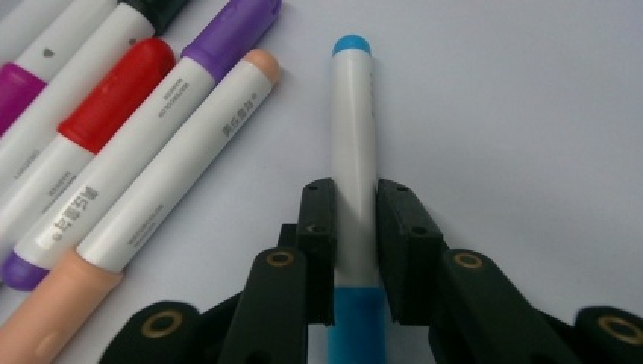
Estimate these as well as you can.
Say the depth of the surface at [65, 138]. Use mm. Tell me briefly. About 109mm.
How far away from the viewer does the surface at [420, 43] sit, in mm? Tell me briefly. About 136mm from the camera.
what is distance of the light-blue-capped white marker at [352, 152] to the camera
Use mm. Tell me briefly. Roughly 94mm from the viewpoint.
How far back from the lens is the surface at [624, 301], in mm? Tell me briefly. Roughly 107mm.
the depth at the surface at [345, 109], in mm? Answer in a sentence. It's 98mm away.
Depth estimate for the surface at [470, 258], please. Use mm. Tell me briefly. Maybe 68mm.
